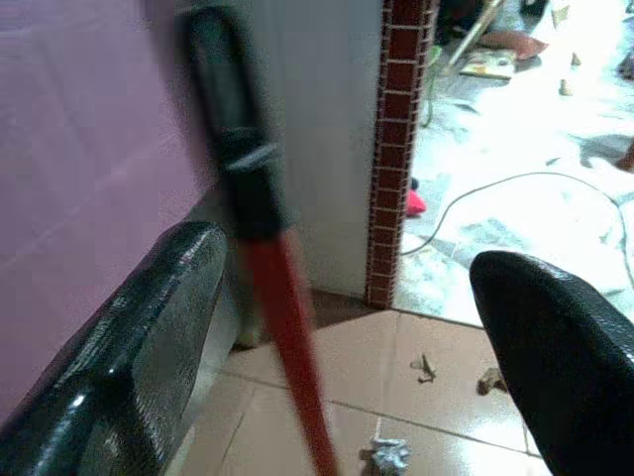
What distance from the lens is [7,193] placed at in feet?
1.206

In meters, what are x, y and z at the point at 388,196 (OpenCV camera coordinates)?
(0.143, -0.080, 0.849)

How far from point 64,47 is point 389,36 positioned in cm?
45.6

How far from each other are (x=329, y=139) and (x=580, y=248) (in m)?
0.895

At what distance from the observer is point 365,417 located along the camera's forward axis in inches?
34.29

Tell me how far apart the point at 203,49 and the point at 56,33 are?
40.5 centimetres

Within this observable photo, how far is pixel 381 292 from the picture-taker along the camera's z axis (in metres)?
1.050

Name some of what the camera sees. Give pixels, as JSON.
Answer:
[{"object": "red dustpan handle", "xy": [288, 337]}]

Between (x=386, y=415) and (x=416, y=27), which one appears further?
(x=386, y=415)

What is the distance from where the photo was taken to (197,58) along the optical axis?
10.1 centimetres

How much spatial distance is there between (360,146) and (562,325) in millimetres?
765

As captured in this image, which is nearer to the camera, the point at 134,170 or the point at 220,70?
the point at 220,70

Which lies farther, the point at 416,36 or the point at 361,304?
the point at 361,304

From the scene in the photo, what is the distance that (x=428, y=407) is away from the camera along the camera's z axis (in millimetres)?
884

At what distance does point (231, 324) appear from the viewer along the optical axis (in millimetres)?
898

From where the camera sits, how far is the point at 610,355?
0.197 feet

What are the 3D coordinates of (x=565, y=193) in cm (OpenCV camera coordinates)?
(86.6, -14.4, 142.2)

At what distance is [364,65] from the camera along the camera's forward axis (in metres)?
0.699
